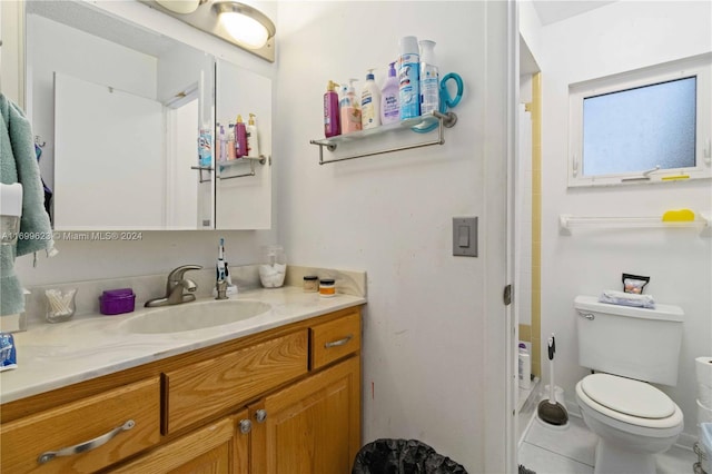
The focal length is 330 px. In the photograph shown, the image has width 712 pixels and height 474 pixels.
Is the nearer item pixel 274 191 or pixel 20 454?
pixel 20 454

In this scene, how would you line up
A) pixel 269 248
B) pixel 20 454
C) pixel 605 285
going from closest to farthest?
pixel 20 454 → pixel 269 248 → pixel 605 285

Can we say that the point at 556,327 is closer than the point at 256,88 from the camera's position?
No

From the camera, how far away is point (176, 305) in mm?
1174

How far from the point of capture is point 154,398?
0.71 meters

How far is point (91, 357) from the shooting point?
68cm

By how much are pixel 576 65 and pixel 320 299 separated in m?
2.11

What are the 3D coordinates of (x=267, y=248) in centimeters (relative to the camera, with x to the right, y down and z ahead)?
(-41, 5, 155)

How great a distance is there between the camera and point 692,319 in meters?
1.71

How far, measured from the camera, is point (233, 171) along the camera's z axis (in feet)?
4.65

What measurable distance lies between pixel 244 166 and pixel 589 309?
1.96 metres

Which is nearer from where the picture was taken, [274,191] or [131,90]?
[131,90]

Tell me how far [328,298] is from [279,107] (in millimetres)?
962

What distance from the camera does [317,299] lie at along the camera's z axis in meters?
1.24

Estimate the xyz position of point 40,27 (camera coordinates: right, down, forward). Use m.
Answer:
(-0.91, -0.61, 0.97)

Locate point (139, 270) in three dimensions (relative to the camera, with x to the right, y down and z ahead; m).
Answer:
(-0.76, 0.12, 1.18)

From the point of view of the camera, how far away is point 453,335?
109 centimetres

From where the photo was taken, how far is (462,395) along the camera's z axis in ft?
3.52

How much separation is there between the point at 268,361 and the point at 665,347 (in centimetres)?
194

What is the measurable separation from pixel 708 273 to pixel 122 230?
8.54 feet

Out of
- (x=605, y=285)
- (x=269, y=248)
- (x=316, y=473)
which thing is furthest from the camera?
(x=605, y=285)

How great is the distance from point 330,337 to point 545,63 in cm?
221

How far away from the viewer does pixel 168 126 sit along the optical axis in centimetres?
122
